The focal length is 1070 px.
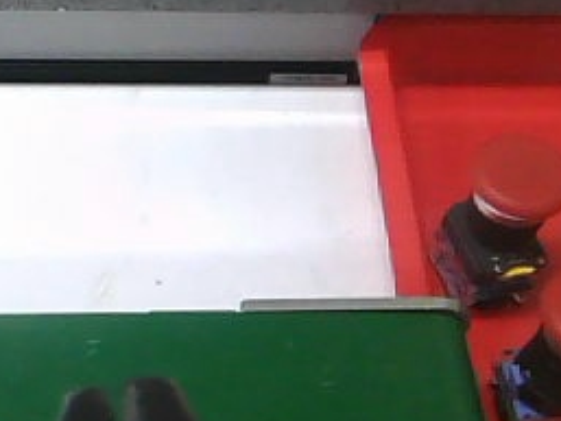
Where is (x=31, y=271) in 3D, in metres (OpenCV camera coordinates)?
(-0.108, 0.027, 0.460)

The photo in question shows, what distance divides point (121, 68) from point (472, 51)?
0.556 ft

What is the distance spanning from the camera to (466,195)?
0.51 m

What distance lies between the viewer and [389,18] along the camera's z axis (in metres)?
0.51

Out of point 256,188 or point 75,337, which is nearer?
point 75,337

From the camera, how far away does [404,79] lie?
0.54 meters

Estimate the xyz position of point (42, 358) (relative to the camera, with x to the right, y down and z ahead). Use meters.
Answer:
(-0.080, 0.050, 0.358)

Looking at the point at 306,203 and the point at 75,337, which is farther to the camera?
the point at 306,203

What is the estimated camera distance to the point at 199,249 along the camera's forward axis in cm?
47.8

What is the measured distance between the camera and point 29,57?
0.53m

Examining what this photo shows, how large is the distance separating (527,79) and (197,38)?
0.16 m

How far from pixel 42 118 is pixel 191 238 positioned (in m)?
0.10

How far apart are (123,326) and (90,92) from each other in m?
0.19

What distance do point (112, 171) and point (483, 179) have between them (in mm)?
173

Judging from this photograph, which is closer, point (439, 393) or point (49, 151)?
point (439, 393)

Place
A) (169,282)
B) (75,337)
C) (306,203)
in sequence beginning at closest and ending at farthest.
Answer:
(75,337), (169,282), (306,203)

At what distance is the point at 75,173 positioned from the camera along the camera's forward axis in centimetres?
49.5

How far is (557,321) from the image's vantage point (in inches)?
15.05

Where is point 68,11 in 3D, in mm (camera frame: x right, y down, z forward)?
(-99, -94, 498)

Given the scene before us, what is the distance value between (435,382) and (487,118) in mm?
199

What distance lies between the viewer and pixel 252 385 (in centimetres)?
36.2

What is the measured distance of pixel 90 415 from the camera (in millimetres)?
103

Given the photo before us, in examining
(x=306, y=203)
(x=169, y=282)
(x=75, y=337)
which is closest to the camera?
(x=75, y=337)
